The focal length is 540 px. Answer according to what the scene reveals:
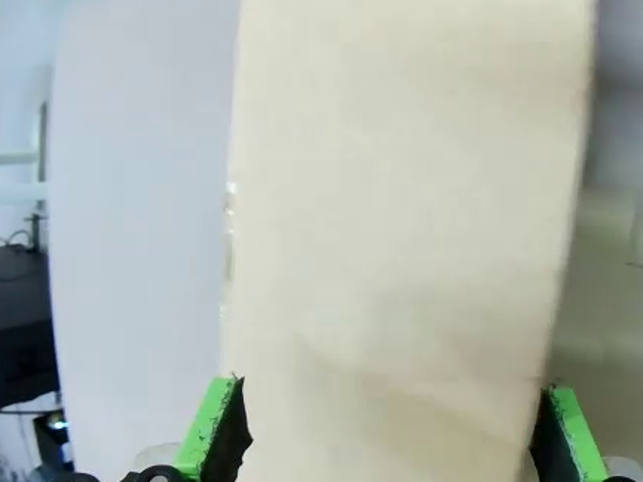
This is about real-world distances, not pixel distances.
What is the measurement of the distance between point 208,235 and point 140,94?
0.415 feet

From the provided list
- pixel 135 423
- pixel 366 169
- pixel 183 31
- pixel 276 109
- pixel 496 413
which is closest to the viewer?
pixel 496 413

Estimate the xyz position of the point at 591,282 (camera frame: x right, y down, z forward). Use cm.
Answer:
(11.5, 1.7, 21.0)

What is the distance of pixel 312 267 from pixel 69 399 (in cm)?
48.4

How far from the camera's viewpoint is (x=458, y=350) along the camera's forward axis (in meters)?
0.123

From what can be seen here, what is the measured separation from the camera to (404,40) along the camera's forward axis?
129 mm

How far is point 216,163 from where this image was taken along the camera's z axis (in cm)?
33.8

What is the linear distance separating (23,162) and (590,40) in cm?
265.4

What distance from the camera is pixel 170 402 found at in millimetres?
404

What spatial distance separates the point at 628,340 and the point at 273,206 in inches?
6.25

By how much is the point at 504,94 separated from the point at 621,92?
11.9 cm

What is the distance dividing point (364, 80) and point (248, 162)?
0.177 ft

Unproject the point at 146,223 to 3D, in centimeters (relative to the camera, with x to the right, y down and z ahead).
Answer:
(-13.1, -1.4, 39.0)

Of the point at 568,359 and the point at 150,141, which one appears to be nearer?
the point at 568,359

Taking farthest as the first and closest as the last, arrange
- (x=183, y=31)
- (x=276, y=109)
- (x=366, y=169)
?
(x=183, y=31) → (x=276, y=109) → (x=366, y=169)

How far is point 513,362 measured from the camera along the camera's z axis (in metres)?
0.115

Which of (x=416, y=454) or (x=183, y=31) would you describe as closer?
(x=416, y=454)

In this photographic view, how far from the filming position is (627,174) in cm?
19.6

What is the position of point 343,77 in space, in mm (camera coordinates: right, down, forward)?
(6, -45, 145)

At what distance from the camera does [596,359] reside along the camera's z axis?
0.692 feet

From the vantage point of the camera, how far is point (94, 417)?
49.2 cm

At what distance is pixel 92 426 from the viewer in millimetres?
499

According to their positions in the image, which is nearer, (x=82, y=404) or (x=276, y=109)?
(x=276, y=109)
